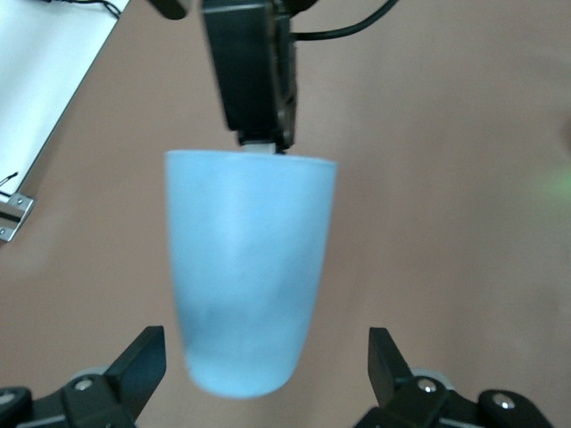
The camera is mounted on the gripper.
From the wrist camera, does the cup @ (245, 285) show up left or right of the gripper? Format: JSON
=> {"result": "left"}
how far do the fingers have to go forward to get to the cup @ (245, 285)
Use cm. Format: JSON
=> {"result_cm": 2.0}
